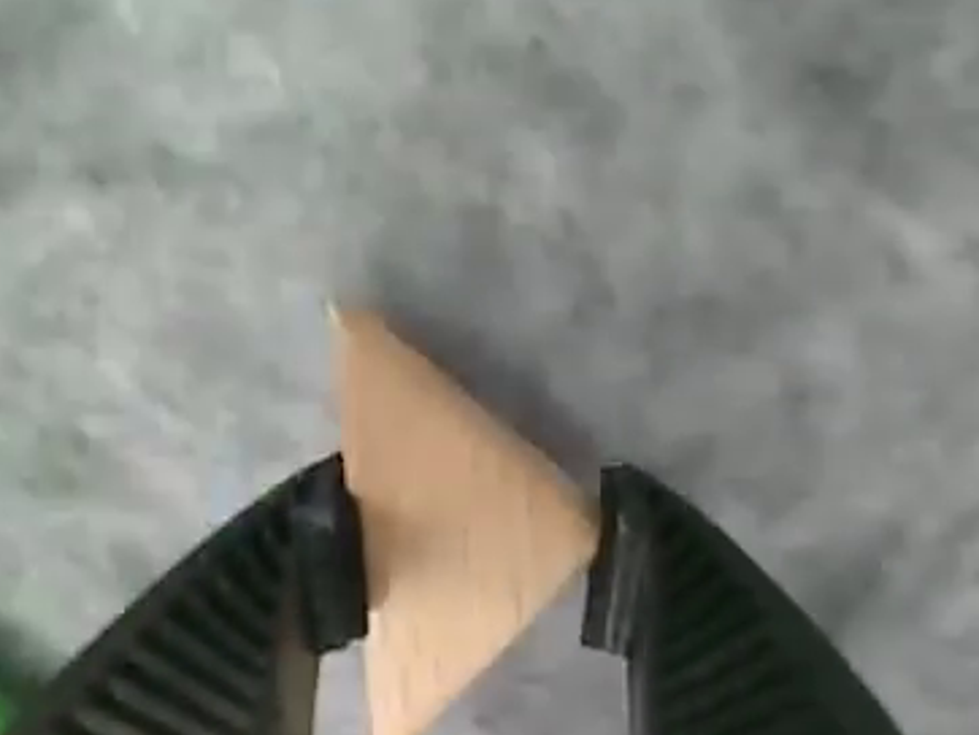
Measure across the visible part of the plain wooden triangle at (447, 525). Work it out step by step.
True size: about 2.1 cm
Edge pixels: (363, 534), (595, 510)
Apparent size = sqrt((595 - 363)^2 + (534 - 510)^2) = 233 px
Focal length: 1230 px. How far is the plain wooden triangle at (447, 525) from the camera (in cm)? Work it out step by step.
Distance = focal length * true size / apparent size = 1230 * 2.1 / 233 = 11.1 cm
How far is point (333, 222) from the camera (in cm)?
11.4
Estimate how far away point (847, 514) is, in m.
0.12
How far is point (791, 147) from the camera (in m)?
0.11
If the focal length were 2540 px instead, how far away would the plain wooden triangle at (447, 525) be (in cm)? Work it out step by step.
Distance = focal length * true size / apparent size = 2540 * 2.1 / 233 = 22.9 cm
